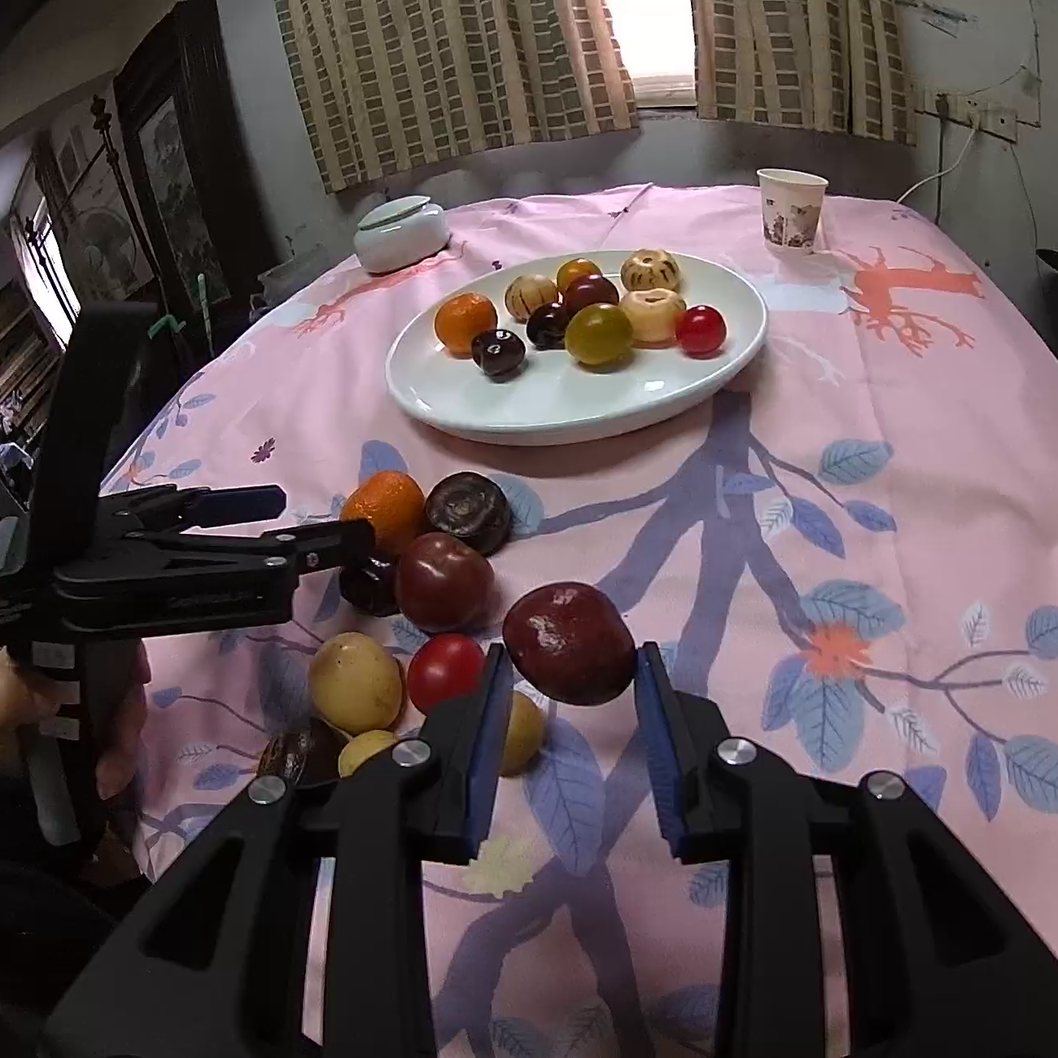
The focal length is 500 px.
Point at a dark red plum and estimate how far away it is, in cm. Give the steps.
Pixel: (569, 644)
Edges: (537, 588), (603, 703)
Apparent size = sqrt((603 - 537)**2 + (703 - 588)**2) = 133 px
Physical size ~ 3.2 cm
Distance from the camera = focal length * physical size / apparent size = 500 * 3.2 / 133 = 12.0 cm
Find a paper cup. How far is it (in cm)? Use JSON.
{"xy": [791, 208], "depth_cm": 37.7}
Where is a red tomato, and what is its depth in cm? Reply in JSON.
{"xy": [701, 330], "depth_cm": 28.4}
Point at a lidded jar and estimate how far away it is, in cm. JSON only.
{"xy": [402, 237], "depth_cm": 55.3}
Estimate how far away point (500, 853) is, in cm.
13.8
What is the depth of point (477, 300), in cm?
32.8
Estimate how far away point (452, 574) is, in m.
0.18
